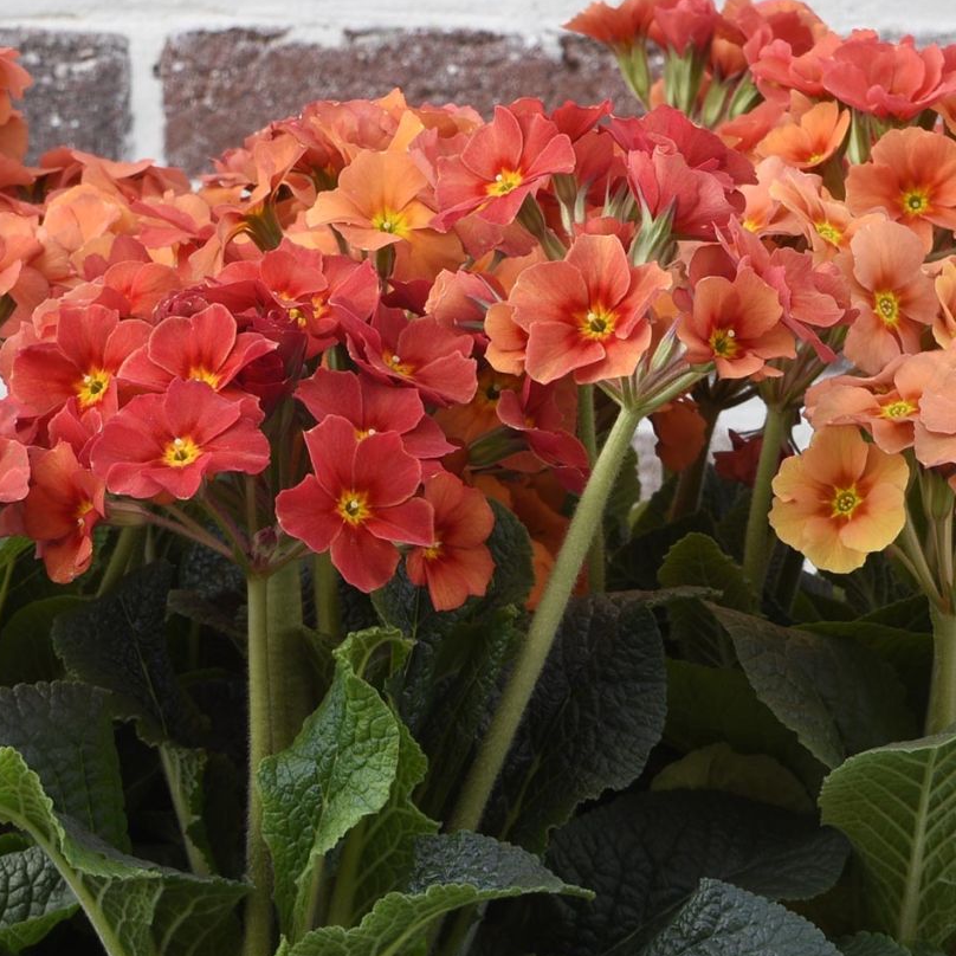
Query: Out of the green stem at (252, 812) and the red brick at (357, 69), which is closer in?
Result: green stem
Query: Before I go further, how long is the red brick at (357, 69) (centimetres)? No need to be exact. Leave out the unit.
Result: 19
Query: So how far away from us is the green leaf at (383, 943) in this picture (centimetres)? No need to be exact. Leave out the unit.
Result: 58
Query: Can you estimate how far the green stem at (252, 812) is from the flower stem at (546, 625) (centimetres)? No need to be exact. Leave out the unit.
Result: 9
